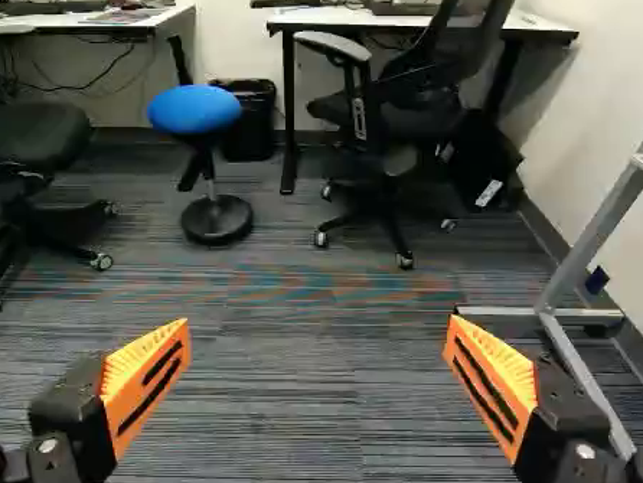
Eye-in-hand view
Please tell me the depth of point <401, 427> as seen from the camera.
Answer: around 0.931 m
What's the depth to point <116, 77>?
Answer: around 1.968 m
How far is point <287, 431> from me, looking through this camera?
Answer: around 0.908 m
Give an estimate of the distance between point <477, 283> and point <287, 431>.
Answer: around 0.905 m
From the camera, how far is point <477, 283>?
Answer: around 1.357 m
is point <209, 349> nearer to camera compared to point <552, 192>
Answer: yes
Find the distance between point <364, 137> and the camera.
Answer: around 1.144 m
